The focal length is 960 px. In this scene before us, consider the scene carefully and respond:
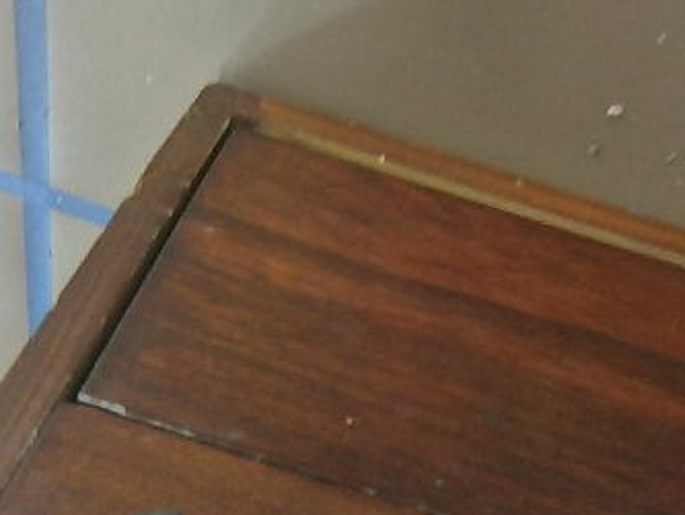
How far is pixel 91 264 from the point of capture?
22.8 centimetres

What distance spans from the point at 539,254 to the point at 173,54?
0.396 feet

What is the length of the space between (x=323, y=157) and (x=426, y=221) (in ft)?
0.114

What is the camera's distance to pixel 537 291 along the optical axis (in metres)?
0.249

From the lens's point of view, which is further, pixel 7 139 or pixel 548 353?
pixel 7 139

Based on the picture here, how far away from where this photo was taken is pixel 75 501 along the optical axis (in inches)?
7.38

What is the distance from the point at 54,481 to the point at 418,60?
144 millimetres

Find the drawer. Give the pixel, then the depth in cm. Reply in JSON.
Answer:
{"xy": [552, 386], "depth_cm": 22.7}

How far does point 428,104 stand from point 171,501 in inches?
5.34

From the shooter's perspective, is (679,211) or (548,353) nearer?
(548,353)

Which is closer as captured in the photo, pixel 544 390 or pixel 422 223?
pixel 544 390

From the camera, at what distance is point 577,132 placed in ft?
0.867

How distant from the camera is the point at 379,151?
0.275 metres

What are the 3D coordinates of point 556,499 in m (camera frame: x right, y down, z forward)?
(0.046, 0.052, 0.205)

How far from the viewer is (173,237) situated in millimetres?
241

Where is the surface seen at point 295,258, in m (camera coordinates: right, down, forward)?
(-0.012, 0.000, 0.243)

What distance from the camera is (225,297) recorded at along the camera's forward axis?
0.230 meters

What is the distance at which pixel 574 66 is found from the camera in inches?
9.87
